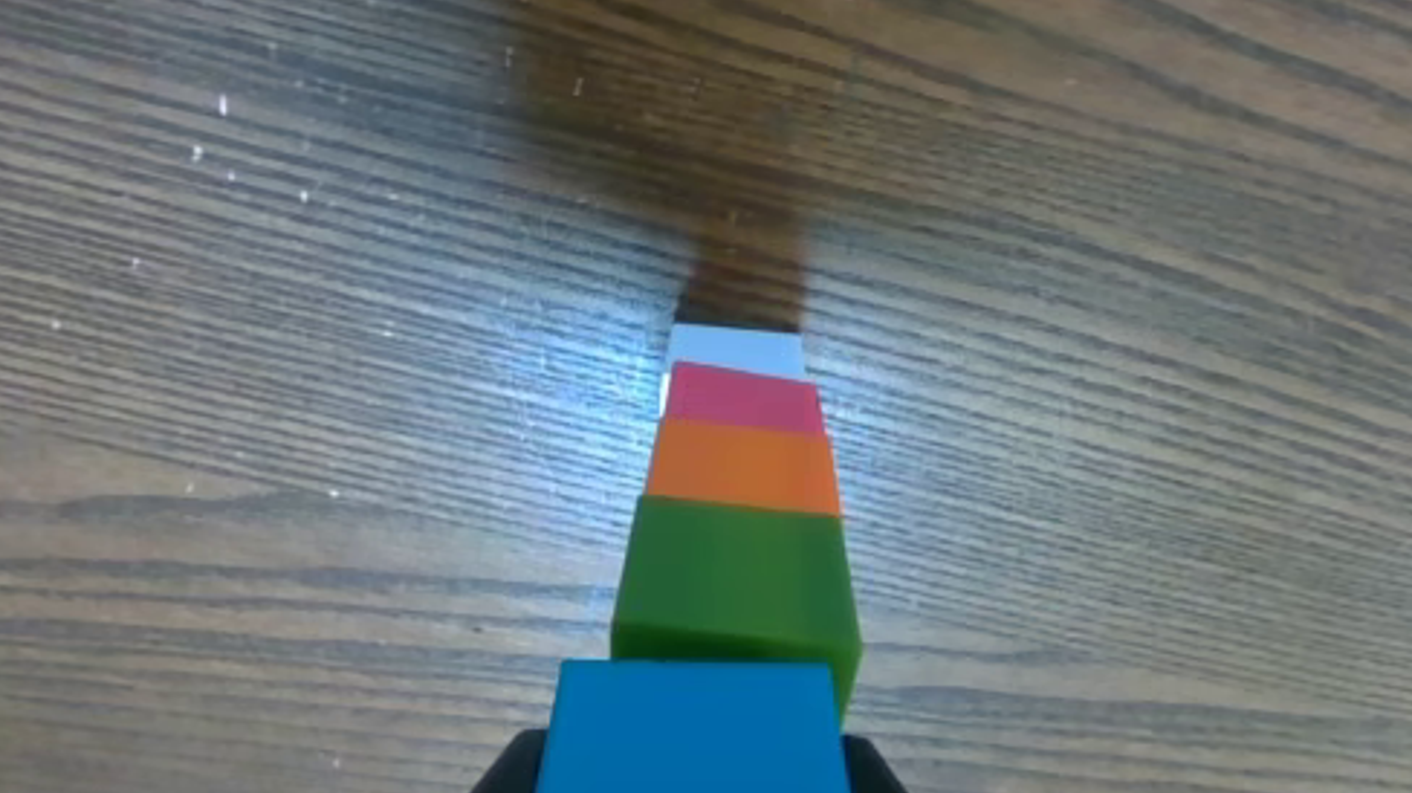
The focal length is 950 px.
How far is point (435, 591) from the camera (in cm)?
22.1
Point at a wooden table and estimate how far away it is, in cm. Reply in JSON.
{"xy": [198, 397], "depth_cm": 20.0}
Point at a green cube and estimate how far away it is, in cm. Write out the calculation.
Pixel: (742, 588)
Edges: (626, 563), (856, 621)
Span in pixels = √((856 - 626)² + (621 - 563)²) = 237 px
Physical span ≈ 2.6 cm
Distance from the camera = focal length × physical span / span in pixels = 950 × 2.6 / 237 = 10.4 cm
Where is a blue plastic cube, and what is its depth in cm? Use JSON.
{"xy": [690, 788], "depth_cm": 7.8}
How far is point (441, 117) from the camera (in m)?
0.171
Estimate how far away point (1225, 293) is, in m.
0.180
